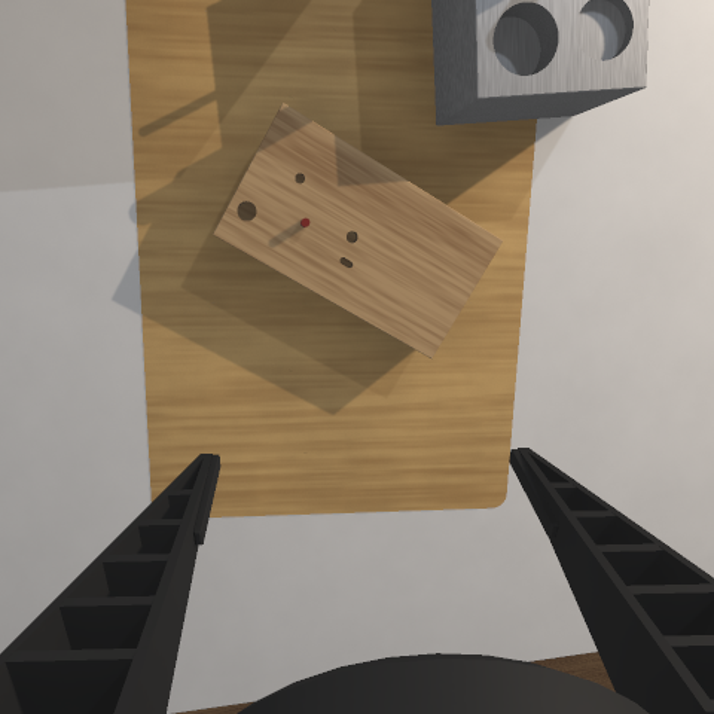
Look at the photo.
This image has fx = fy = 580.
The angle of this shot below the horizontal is 75°.
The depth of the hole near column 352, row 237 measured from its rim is 9mm.
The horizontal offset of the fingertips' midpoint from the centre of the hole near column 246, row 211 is 84mm.
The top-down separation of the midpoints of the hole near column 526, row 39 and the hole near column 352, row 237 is 125mm.
